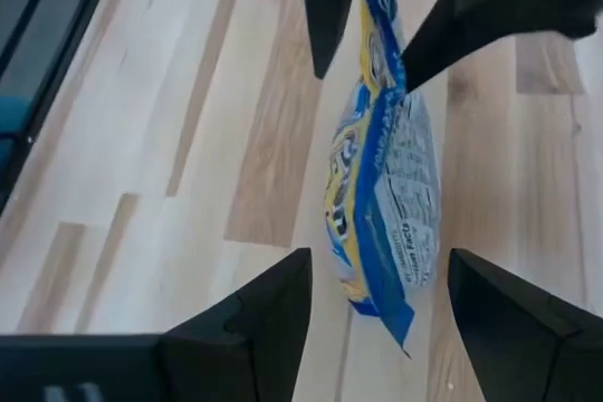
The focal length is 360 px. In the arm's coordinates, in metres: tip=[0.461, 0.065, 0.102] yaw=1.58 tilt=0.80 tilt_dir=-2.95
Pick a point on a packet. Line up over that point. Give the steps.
Packet: at (382, 200)
Where the gripper would land: (390, 279)
Offset right in the image ≈ -0.002 m
Offset up in the image ≈ 0.026 m
Image right, in the arm's axes = (cos(yaw), sin(yaw)) = (cos(1.58), sin(1.58)) = (-0.009, 1.000)
Image up, in the arm's axes = (-sin(yaw), cos(yaw)) = (-1.000, -0.009)
Move = offset right * image right + offset up * image up = -0.002 * (-0.009, 1.000) + 0.026 * (-1.000, -0.009) = (-0.026, -0.002) m
Target = tip + move = (0.461, 0.065) + (-0.026, -0.002) = (0.435, 0.063) m
Distance to move = sqrt((-0.026)^2 + (-0.002)^2) = 0.026 m
Lined up before the move (within 0.02 m)? 0.026 >= 0.02, so no
